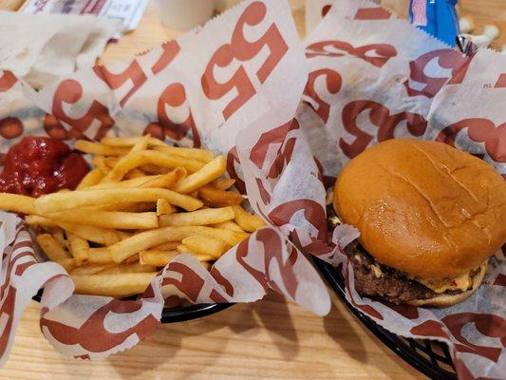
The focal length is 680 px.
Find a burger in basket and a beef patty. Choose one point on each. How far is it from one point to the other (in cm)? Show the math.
Burger in basket: at (421, 220), depth: about 39.3 cm
Beef patty: at (380, 275), depth: about 40.0 cm
Difference across the image: about 4.0 cm
Depth difference = 40.0 - 39.3 = 0.7 cm
Straight-line distance = sqrt(difference across the image^2 + depth difference^2) = sqrt(4.0^2 + 0.7^2) = 4.1 cm
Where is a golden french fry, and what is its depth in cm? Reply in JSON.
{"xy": [111, 199], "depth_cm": 39.8}
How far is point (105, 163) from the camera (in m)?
0.446
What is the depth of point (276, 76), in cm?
42.2
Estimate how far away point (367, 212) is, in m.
0.403
